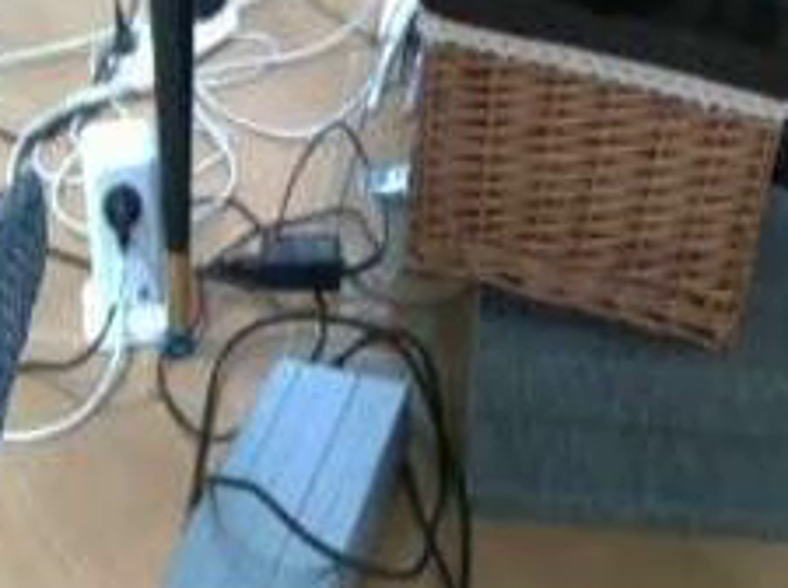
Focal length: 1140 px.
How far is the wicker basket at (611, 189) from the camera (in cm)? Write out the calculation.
Physical size ≈ 29.6 cm
Endpoints: (416, 140), (763, 227)
Size in pixels = √((763 − 416)² + (227 − 140)²) = 358 px
Depth = focal length × physical size ÷ size in pixels = 1140 × 29.6 ÷ 358 = 94.3 cm
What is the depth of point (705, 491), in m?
0.98
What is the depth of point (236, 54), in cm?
173.1
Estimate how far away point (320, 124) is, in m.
1.56
